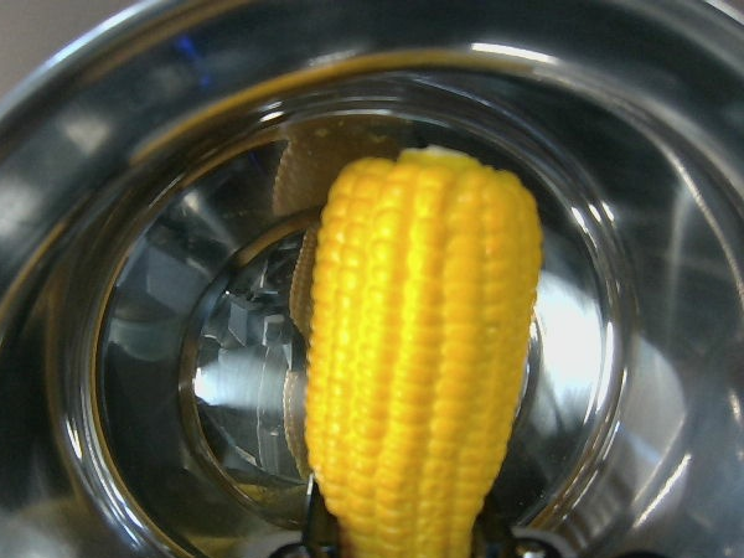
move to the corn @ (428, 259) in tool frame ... right: 0 cm, then up: 7 cm, then back: 4 cm
